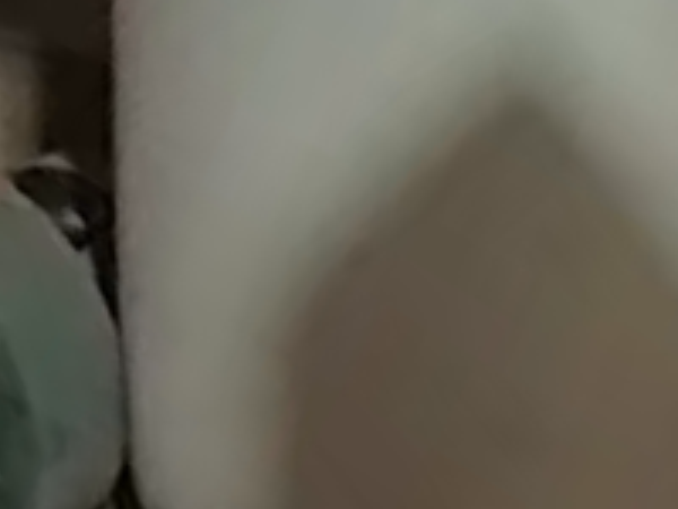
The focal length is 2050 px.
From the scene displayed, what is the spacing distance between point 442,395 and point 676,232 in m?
0.262

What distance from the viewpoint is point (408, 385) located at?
1.886 m

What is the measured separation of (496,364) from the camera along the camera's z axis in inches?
73.13

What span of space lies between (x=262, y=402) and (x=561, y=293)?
1.083 feet

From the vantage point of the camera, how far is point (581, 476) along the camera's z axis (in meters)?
1.916

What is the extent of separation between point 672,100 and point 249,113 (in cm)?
38.0

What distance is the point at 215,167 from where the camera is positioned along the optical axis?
74.47 inches

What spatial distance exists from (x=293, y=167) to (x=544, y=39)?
10.44 inches

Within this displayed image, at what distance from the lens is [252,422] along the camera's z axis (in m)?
1.994

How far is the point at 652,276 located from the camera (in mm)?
1873

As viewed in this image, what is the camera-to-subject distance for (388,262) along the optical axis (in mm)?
1855

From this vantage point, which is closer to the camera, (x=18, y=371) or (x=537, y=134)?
(x=537, y=134)

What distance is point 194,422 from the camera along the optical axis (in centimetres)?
203.9

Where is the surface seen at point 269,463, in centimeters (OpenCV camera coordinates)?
(-6.8, 20.4, 200.9)

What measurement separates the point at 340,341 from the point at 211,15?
0.324m

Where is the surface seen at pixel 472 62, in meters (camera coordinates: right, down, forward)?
(0.116, -0.166, 1.770)

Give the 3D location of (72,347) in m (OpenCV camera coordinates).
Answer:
(-0.261, 0.091, 2.030)

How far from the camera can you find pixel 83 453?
6.840 ft

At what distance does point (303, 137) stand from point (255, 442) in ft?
1.110
